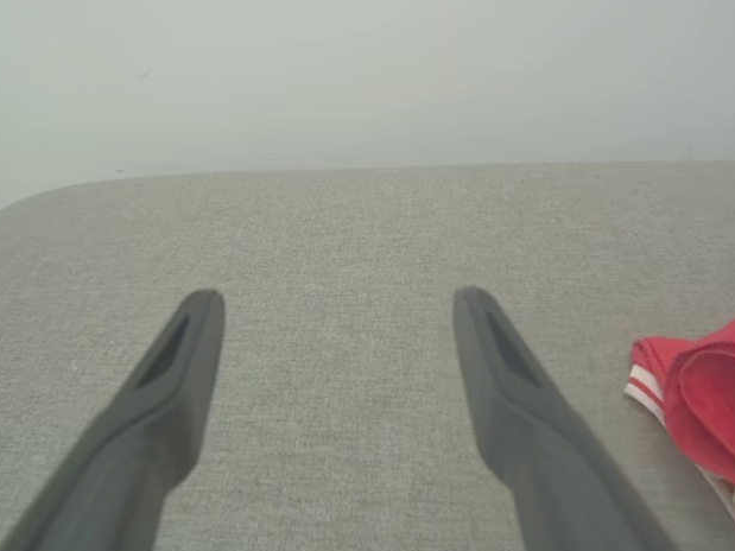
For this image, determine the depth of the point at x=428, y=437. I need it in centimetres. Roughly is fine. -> About 23cm.
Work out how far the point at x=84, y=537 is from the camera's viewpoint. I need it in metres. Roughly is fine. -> About 0.06m.
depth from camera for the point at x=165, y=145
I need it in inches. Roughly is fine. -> About 27in.
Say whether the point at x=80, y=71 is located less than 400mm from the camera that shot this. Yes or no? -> No.
